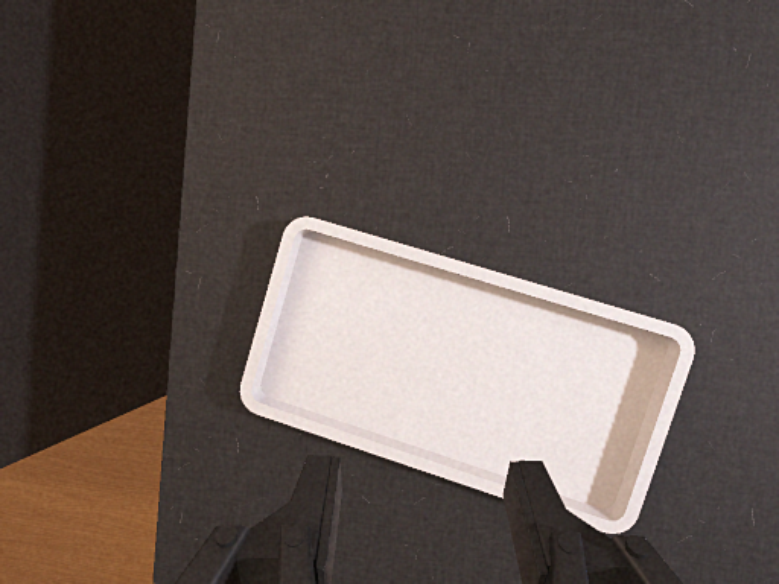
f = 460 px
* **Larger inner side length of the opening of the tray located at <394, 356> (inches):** 11
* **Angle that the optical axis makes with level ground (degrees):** 84
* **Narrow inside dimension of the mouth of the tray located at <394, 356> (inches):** 5
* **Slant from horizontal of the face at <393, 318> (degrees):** 0
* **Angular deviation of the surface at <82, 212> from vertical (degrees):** 0
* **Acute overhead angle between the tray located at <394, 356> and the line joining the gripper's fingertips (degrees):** 15
